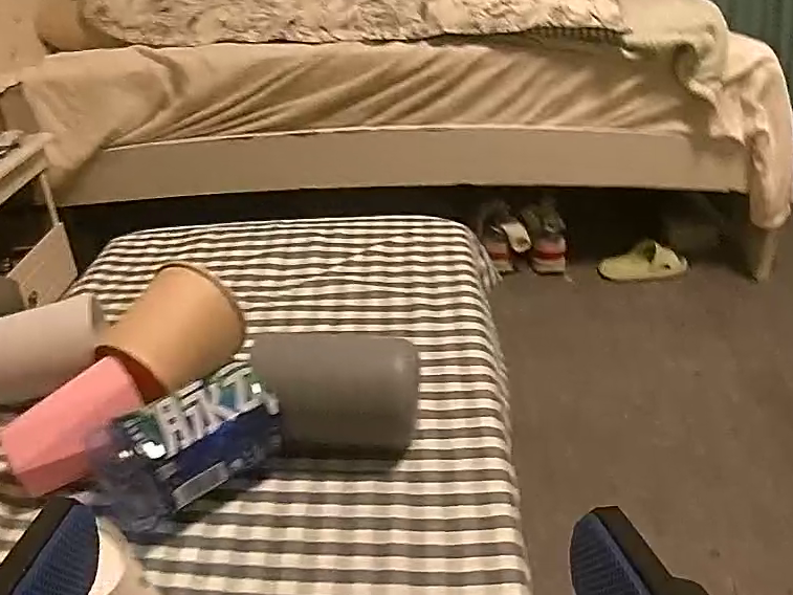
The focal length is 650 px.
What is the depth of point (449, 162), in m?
1.383
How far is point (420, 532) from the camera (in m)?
0.357
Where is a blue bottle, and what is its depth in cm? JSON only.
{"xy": [182, 445], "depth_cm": 34.9}
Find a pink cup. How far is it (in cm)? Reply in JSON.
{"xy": [43, 445], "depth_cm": 37.3}
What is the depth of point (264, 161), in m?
1.419
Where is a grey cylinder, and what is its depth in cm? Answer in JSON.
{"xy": [346, 393], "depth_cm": 38.3}
